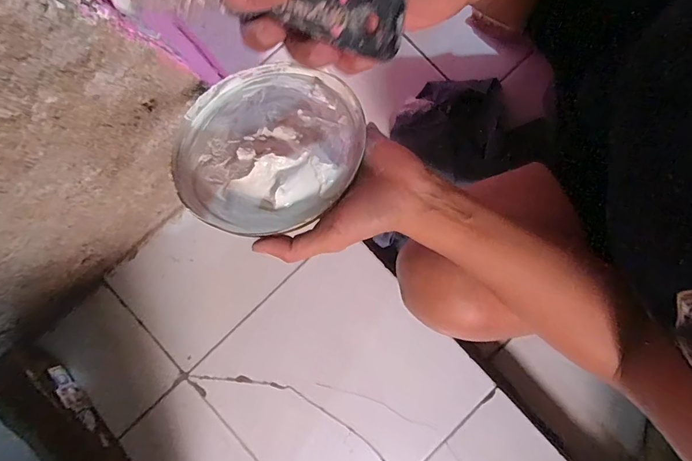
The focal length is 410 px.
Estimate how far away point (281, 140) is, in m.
0.30
